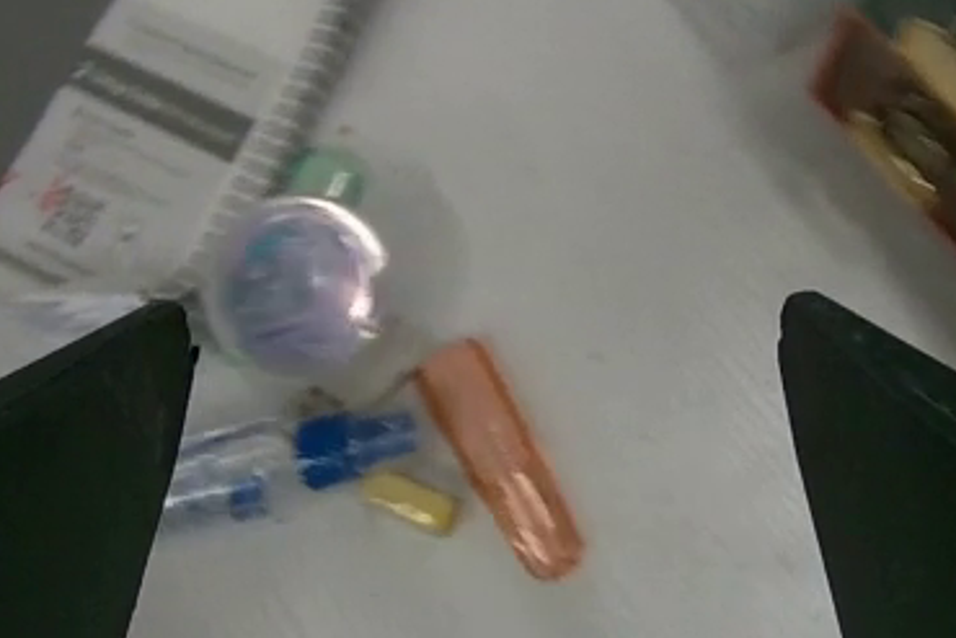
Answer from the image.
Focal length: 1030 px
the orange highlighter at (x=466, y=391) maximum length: 8.5 cm.
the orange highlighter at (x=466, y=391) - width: 2.5 cm.
